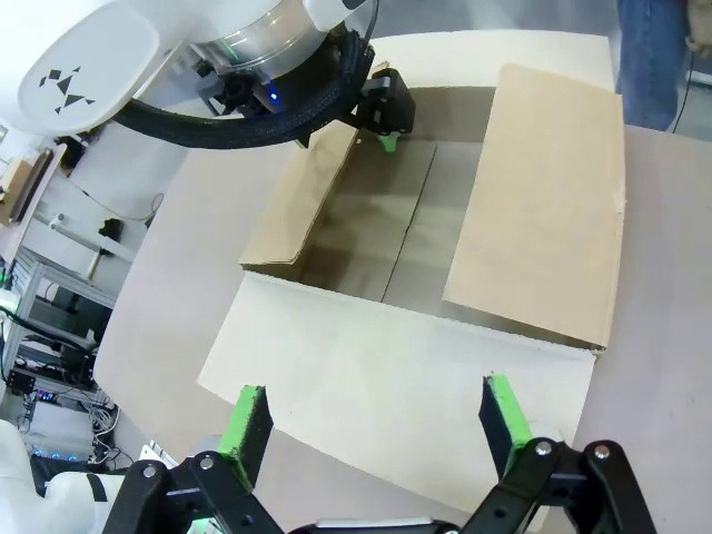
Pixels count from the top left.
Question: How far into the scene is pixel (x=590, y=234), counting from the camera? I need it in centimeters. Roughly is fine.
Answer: It's about 26 centimeters away.

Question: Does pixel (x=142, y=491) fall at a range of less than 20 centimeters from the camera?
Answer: yes

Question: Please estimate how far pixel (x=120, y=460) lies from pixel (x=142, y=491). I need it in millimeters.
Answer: Around 2257 millimeters, point to point.

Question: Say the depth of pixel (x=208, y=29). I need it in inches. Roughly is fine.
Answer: Looks like 7 inches.

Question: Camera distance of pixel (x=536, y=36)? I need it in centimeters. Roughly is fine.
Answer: Maybe 39 centimeters.

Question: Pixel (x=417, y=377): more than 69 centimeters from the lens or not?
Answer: no

